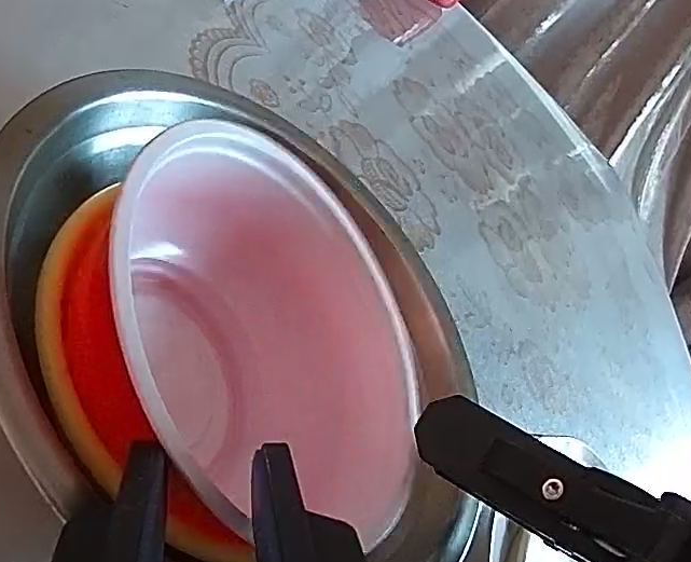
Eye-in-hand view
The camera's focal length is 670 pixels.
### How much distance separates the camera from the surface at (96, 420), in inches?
4.6

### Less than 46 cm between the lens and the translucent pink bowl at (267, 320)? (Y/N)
Y.

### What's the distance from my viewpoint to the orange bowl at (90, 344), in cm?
12.0

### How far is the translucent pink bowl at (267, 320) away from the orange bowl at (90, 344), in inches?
3.1

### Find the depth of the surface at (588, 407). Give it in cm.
46.0

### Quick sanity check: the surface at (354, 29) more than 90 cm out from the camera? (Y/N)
N.

